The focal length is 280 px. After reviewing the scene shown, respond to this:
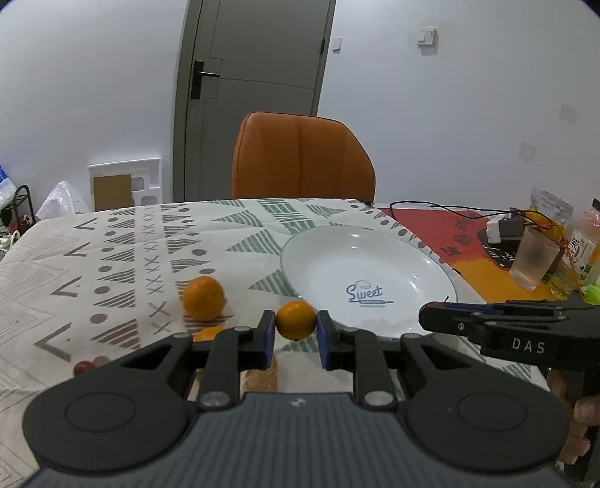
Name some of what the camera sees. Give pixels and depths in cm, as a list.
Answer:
- small orange (296,319): 14.2 cm
- orange chair (300,158): 80.0 cm
- grey door (255,75): 137.5 cm

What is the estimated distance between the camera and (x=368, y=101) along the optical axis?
1220 mm

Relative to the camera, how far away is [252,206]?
1.592ft

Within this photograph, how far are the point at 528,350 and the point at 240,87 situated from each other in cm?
168.0

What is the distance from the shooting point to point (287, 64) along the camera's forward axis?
1406 mm

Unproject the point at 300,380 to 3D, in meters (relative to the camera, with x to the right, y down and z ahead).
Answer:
(0.002, 0.104, 0.208)

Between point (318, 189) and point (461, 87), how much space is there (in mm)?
661

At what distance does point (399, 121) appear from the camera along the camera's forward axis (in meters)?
1.067

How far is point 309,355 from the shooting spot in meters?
0.231

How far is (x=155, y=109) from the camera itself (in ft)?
4.101

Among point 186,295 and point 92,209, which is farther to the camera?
point 92,209

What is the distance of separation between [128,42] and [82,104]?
420mm

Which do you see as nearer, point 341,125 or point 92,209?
point 341,125

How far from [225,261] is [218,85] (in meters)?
1.416

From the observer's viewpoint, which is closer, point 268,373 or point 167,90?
point 268,373

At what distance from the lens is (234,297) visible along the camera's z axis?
27.7cm

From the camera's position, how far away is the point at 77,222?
0.355 metres

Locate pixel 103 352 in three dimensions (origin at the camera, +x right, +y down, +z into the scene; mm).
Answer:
(-167, 87, 185)
